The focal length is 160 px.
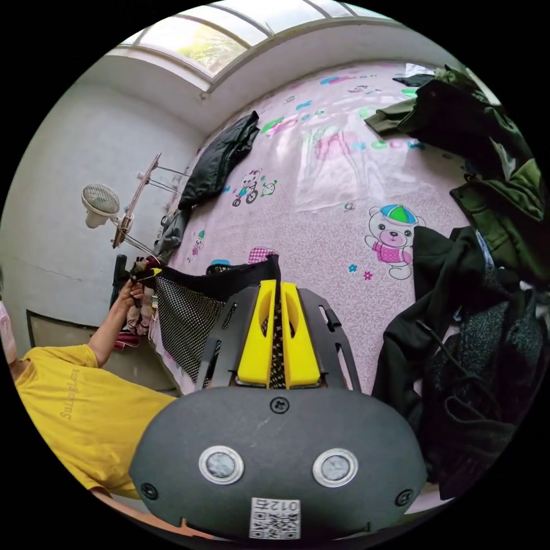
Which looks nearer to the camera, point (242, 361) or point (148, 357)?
point (242, 361)

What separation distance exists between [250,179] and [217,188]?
0.592 ft

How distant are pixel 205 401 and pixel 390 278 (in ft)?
0.99

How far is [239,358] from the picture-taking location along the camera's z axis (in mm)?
65

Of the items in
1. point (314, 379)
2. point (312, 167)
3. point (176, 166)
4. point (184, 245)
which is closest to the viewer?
point (314, 379)

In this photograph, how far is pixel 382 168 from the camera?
278mm

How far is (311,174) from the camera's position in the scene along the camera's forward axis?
39.6cm

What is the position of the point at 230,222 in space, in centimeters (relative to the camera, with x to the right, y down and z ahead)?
(-17.6, -22.2, 56.9)

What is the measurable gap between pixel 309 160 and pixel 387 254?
14.72 inches

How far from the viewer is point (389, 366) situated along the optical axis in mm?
186

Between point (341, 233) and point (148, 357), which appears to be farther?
point (148, 357)

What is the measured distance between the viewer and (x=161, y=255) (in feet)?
3.08

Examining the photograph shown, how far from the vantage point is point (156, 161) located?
2.513ft

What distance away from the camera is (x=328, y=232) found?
13.14 inches

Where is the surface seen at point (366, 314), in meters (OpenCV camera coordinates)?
(0.153, 0.056, 0.253)

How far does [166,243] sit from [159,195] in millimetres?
1012

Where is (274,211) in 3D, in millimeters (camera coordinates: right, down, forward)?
(-9, -201, 444)

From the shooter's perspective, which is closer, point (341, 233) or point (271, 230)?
point (341, 233)

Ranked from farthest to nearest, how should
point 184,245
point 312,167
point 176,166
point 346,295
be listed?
point 176,166
point 184,245
point 312,167
point 346,295

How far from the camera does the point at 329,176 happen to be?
359 mm

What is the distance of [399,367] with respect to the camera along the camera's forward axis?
0.18 m

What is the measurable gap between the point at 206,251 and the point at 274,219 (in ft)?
1.13

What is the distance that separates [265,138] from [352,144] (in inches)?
19.08
